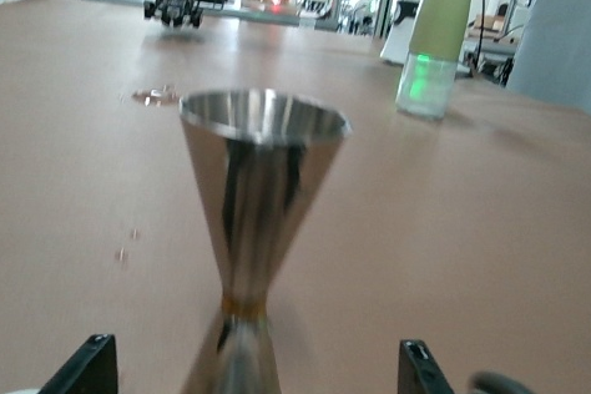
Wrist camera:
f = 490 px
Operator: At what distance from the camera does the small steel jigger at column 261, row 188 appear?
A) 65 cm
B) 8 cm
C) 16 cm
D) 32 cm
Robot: C)
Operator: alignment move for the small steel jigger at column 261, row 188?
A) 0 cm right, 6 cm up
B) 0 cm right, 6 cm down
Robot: A)
